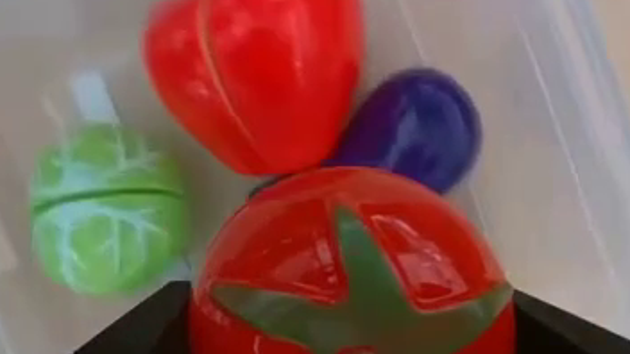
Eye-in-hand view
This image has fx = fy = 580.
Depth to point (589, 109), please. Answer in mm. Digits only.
181

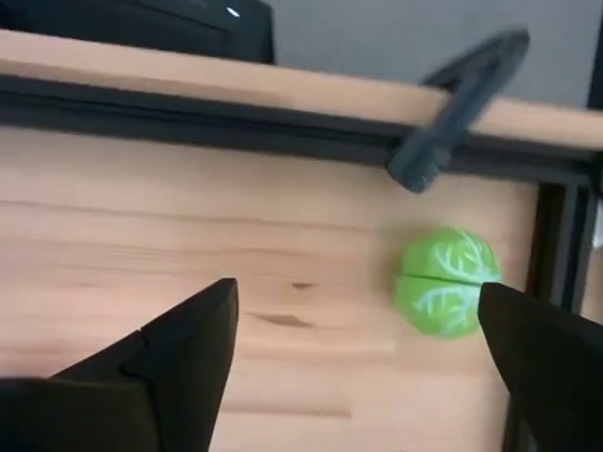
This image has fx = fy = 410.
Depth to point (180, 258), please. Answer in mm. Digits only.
209

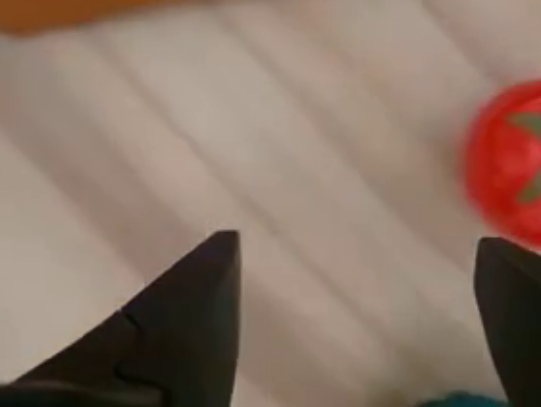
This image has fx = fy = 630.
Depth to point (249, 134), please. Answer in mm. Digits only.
233

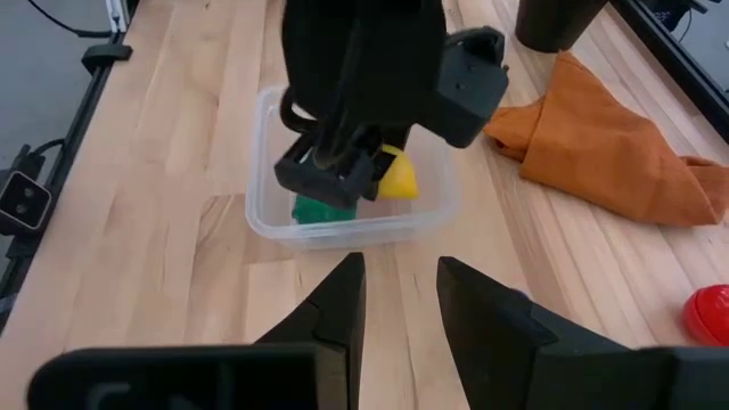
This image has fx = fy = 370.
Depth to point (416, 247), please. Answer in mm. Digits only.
344

